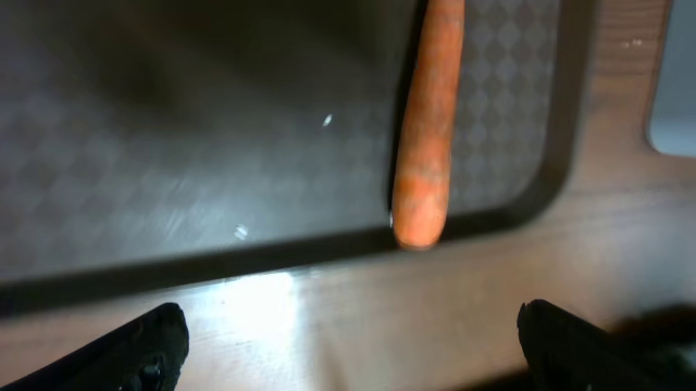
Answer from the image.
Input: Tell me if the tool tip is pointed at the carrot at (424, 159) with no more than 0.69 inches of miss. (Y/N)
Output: N
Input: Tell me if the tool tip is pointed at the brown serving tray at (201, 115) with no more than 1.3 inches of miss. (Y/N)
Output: N
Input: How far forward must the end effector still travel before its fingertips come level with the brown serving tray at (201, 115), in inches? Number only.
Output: 3.5
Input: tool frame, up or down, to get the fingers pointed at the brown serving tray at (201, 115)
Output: up
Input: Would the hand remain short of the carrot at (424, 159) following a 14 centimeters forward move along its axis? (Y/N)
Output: N
